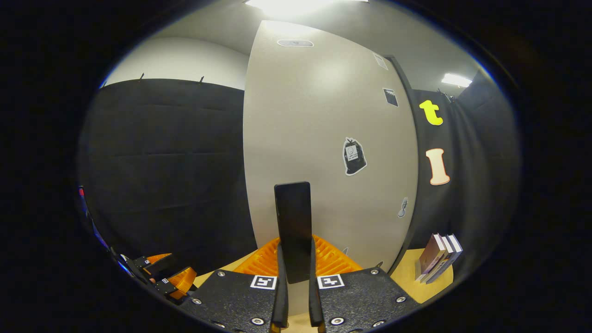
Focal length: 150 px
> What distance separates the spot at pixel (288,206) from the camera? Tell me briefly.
About 0.117 metres from the camera.
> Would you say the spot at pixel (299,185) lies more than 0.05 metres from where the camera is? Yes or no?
Yes.
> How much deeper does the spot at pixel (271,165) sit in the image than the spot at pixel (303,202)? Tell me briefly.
Close to 0.024 metres.
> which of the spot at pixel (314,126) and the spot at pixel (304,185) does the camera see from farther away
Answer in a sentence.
The spot at pixel (314,126) is farther.
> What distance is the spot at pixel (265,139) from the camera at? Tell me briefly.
Looks like 0.142 metres.
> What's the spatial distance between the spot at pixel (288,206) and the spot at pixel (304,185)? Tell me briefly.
Around 0.024 metres.
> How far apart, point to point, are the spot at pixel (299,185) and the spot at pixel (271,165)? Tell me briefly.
Around 0.042 metres, point to point.
